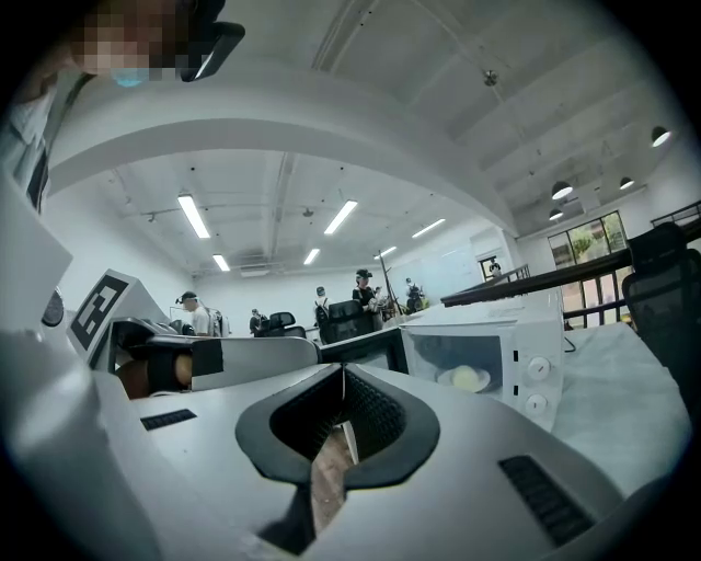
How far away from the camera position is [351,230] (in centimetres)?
506.1

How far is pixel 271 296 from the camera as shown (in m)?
5.128

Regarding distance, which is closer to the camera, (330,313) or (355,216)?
(330,313)

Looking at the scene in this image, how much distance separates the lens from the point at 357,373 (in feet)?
0.298

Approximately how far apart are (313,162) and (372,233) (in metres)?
3.274

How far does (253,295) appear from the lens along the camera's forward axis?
16.283ft

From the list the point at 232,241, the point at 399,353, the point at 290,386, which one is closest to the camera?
the point at 290,386

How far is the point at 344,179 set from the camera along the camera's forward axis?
9.928 feet

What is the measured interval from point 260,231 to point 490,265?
613.0cm

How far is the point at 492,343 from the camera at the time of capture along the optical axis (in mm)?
479

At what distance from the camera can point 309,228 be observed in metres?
4.477

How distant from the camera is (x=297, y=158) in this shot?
2137 mm

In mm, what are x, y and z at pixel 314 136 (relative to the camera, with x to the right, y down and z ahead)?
(-218, -930, 846)

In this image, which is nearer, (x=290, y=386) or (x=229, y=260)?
(x=290, y=386)

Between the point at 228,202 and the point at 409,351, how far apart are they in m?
3.686

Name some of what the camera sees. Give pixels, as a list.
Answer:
- pale green cloth (613, 385)

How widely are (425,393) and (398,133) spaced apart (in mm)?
1928

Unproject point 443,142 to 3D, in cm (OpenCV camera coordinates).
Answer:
(136.4, -202.5, 179.6)
